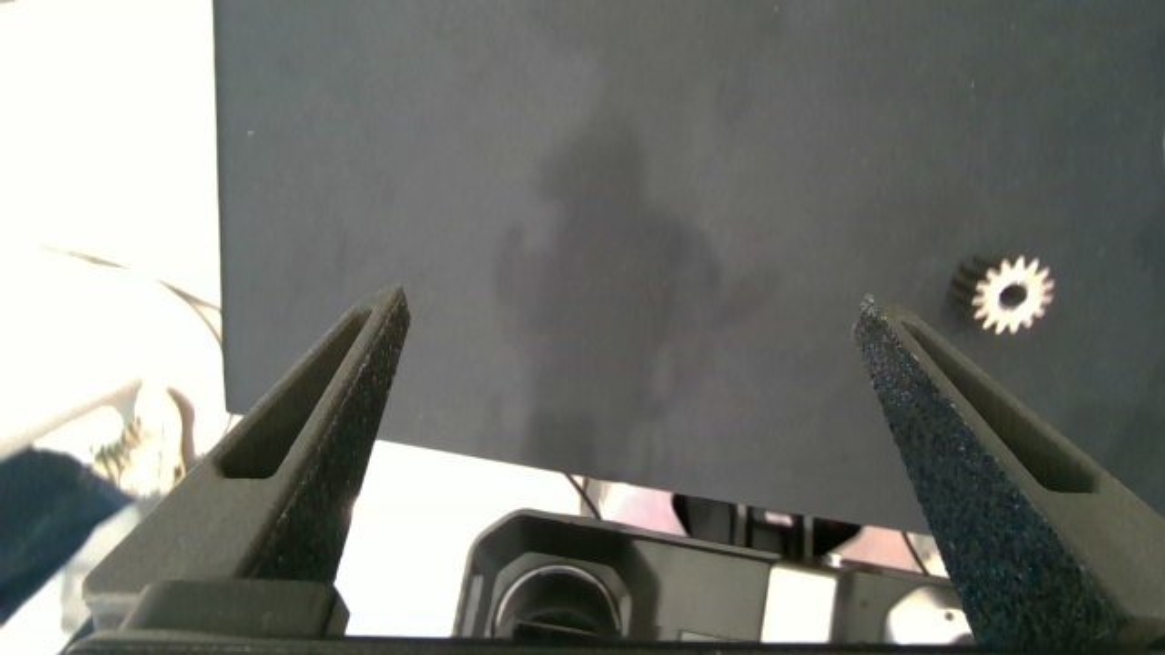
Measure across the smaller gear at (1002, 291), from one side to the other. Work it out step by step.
Actual size: about 4.1 cm
Opposite edges: (1001, 259), (1004, 330)
Size in pixels = sqrt((1004 - 1001)^2 + (330 - 259)^2) = 71 px
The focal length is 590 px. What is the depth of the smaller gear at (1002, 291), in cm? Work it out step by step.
Distance from the camera = focal length * actual size / size in pixels = 590 * 4.1 / 71 = 34.1 cm
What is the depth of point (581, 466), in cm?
39.8
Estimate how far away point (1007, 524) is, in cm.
7.9
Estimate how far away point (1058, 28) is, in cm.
30.8
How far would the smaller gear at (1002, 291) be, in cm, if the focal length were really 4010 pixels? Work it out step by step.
Distance from the camera = focal length * actual size / size in pixels = 4010 * 4.1 / 71 = 231.6 cm
